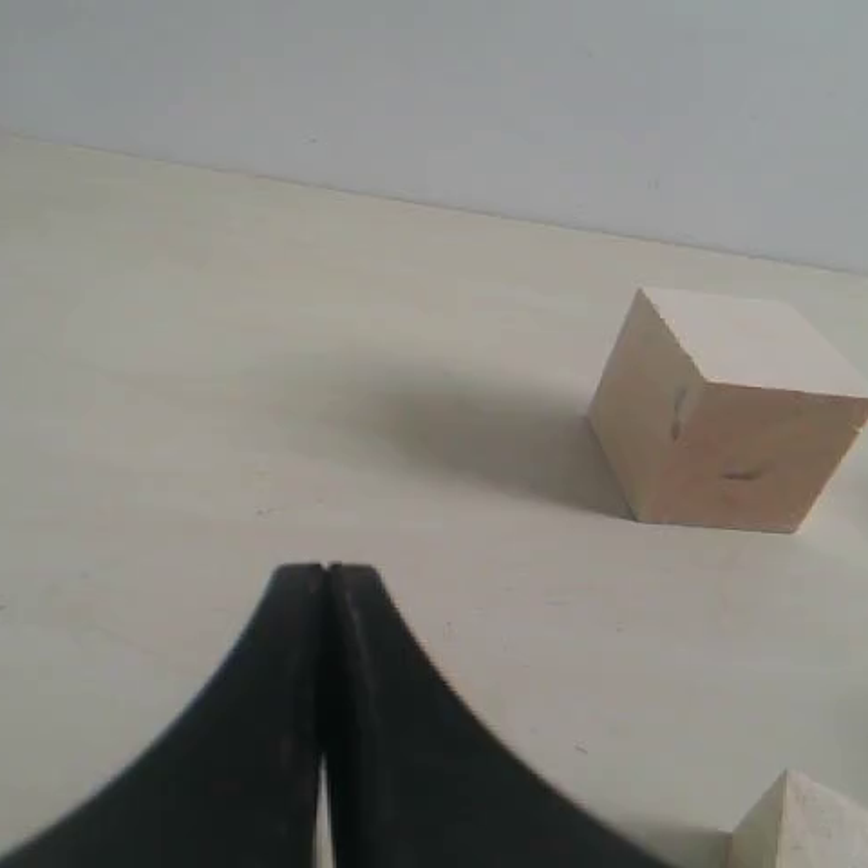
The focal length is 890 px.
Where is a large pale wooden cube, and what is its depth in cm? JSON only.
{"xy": [726, 413], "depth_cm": 37.2}
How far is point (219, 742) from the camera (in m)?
0.075
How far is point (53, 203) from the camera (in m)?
0.580
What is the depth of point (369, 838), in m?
0.062
